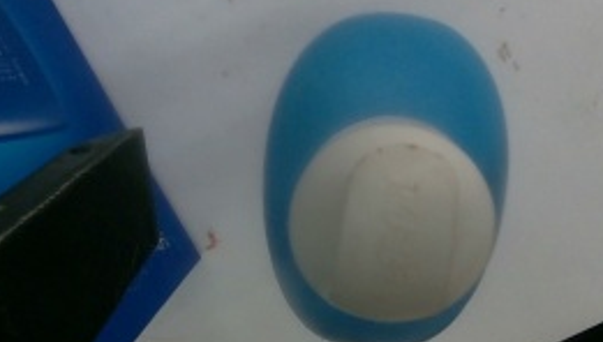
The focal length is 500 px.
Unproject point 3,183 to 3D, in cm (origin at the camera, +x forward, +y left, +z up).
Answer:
(18.5, 10.3, -0.4)

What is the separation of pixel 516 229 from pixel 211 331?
0.180m

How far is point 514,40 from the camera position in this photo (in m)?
0.240

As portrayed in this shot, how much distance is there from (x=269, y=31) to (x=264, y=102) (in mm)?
37

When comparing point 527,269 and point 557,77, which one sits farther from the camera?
point 527,269

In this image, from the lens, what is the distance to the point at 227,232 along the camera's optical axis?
0.930 ft

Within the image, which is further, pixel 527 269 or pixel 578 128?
pixel 527 269

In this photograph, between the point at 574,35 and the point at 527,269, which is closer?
the point at 574,35

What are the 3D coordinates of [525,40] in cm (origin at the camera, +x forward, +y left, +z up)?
(23.9, -11.4, 6.6)

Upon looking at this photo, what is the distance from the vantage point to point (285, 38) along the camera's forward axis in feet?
0.832

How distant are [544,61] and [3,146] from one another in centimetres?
24.1

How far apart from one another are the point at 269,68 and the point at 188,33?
4.5 cm

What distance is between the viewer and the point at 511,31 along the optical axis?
239 millimetres

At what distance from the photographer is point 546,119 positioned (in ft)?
0.812

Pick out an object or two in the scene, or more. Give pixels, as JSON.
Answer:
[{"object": "white oval cap", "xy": [384, 188]}]

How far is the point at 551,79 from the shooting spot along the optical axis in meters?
0.242

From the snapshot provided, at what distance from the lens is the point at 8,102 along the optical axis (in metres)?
0.200

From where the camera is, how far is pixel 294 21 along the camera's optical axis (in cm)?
25.1
